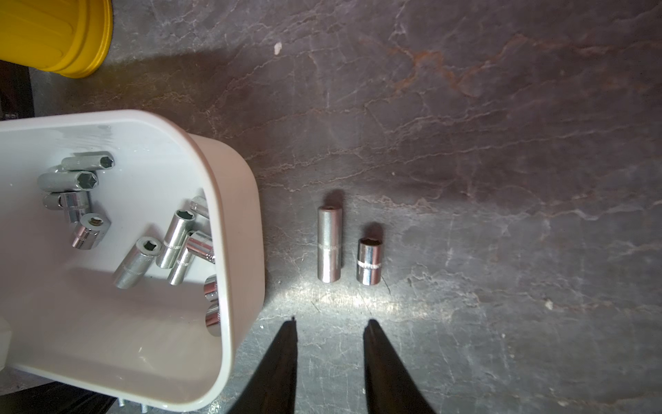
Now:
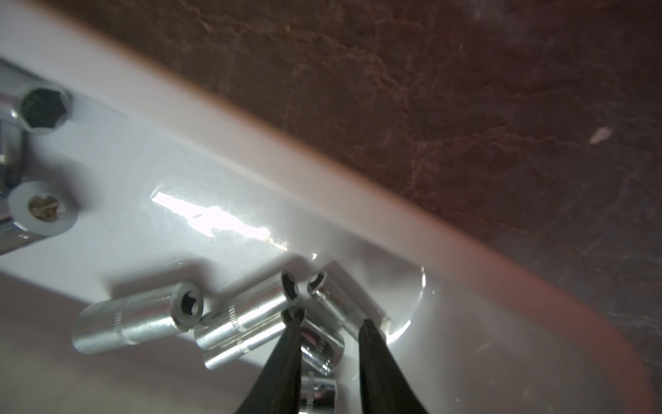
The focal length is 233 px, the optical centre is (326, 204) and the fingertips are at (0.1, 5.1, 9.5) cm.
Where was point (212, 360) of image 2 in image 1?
[173, 278]
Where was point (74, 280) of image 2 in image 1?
[112, 261]
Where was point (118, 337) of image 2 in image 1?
[130, 274]
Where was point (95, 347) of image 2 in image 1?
[125, 283]
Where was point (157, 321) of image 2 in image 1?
[139, 258]
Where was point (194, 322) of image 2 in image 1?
[154, 253]
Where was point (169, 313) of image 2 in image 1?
[141, 252]
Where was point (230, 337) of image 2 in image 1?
[173, 256]
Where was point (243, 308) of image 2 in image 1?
[169, 237]
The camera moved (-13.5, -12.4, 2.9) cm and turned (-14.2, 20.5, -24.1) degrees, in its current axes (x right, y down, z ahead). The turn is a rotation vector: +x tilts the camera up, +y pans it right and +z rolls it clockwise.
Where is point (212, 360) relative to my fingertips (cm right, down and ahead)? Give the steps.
Match in image 1: (173, 278)
Lens distortion: small
Corrected for the turn = (173, 278) rotated by (14.2, -20.5, 24.1) degrees = (1, 119)
Parallax in y = 119 − 360 = -241 px
Pixels from centre = 119 − 204 = -85 px
Depth = (focal length × move down − pixels from centre × move ahead) ÷ parallax = (233 × (-12.4) − (-85) × 2.9) ÷ (-241) = (-2889.2 − (-246.5)) ÷ (-241) = -2642.7 ÷ (-241) = 11.0 cm
Right of the camera ≈ -5.4 cm
Down from the camera ≈ 6.9 cm
From the fingertips = (right, down, depth) − fingertips = (-5.4, 6.9, 11.0) − (0.1, 5.1, 9.5) = (-5.5, 1.8, 1.5) cm
Would closing now pinch that exact spot? no
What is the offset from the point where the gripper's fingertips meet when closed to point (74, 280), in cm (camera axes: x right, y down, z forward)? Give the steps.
Match in image 1: (112, 261)
Lens distortion: small
Corrected for the turn = (112, 261) rotated by (14.2, -20.5, 24.1) degrees = (-137, 41)
Parallax in y = 41 − 280 = -239 px
Pixels from centre = 41 − 204 = -163 px
Depth = (focal length × move down − pixels from centre × move ahead) ÷ parallax = (233 × (-12.4) − (-163) × 2.9) ÷ (-239) = (-2889.2 − (-472.7)) ÷ (-239) = -2416.5 ÷ (-239) = 10.1 cm
Right of the camera ≈ -11.0 cm
Down from the camera ≈ 3.1 cm
From the fingertips = (right, down, depth) − fingertips = (-11.0, 3.1, 10.1) − (0.1, 5.1, 9.5) = (-11.1, -2.0, 0.6) cm
Would closing now pinch that exact spot? no
